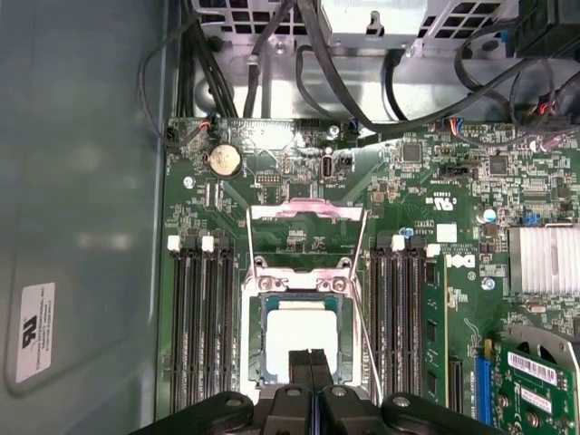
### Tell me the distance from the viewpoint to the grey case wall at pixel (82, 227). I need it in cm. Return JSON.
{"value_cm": 14.6}

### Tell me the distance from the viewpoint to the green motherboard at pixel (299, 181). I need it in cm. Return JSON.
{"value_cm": 23.5}

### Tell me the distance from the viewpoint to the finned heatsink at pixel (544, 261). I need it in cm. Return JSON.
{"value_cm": 22.5}

